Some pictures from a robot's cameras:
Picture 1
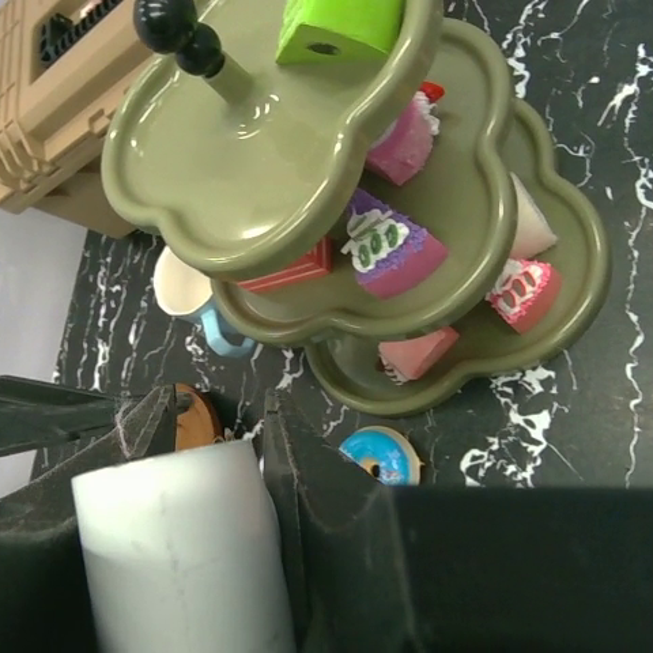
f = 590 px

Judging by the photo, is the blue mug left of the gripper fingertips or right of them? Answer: left
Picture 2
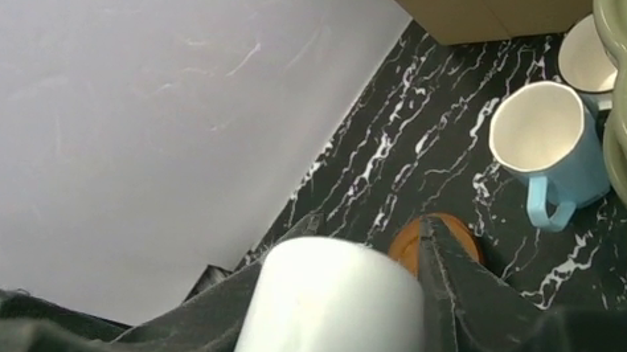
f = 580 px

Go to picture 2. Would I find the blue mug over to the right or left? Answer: right
